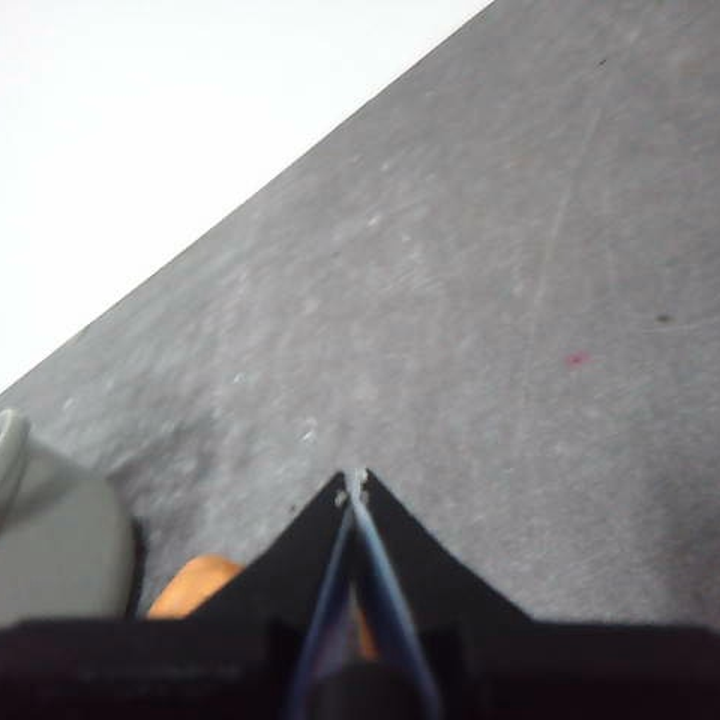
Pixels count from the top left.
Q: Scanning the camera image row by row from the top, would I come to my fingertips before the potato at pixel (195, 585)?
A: yes
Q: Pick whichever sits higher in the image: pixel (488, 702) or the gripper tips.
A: the gripper tips
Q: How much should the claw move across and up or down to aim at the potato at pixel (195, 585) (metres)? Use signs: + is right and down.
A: [-0.059, 0.100]
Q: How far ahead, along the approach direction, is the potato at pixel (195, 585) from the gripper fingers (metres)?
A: 0.092
